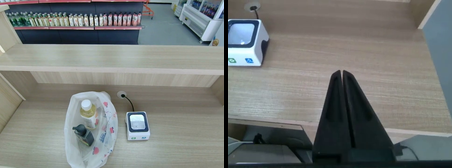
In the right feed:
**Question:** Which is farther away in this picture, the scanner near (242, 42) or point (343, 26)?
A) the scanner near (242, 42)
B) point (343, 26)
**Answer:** B)

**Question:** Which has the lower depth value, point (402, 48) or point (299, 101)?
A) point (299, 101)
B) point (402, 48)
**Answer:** A)

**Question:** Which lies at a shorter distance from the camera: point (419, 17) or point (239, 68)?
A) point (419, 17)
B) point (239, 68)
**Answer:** B)

